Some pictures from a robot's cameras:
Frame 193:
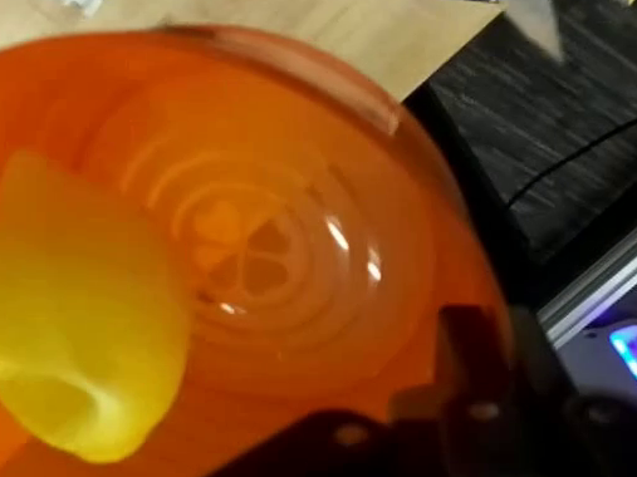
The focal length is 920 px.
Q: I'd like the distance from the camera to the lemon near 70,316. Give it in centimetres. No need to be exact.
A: 19 centimeters, roughly.
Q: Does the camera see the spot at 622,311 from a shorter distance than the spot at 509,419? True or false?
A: false
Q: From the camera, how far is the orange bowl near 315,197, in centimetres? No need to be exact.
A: 21 centimeters.
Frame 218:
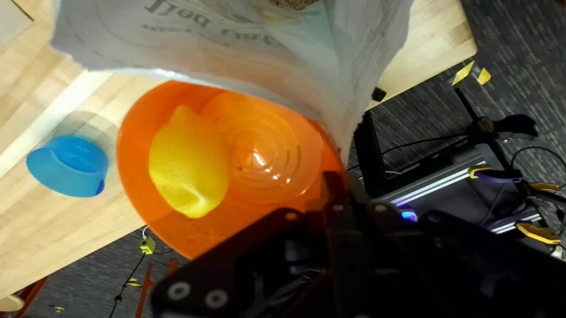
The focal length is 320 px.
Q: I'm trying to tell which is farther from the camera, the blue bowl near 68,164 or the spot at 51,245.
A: That would be the spot at 51,245.
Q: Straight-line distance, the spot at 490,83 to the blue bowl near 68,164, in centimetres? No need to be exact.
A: I'd say 153 centimeters.
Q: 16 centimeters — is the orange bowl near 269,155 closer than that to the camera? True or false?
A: false
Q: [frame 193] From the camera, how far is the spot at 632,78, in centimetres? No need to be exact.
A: Its depth is about 160 centimeters.
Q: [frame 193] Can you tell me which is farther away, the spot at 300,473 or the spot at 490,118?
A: Farther: the spot at 490,118
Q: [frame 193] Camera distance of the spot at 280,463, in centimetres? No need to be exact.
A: It's roughly 11 centimeters from the lens.
